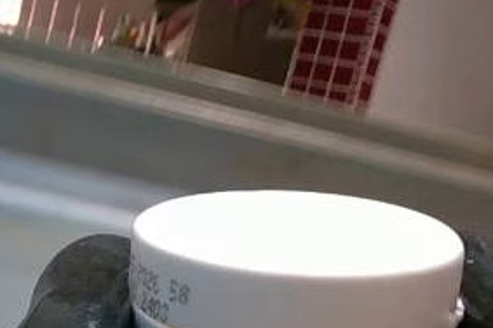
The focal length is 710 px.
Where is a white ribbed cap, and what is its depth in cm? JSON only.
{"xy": [298, 313], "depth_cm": 6.3}
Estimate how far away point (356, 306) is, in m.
0.063
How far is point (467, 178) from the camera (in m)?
0.202
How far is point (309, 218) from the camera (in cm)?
7.8
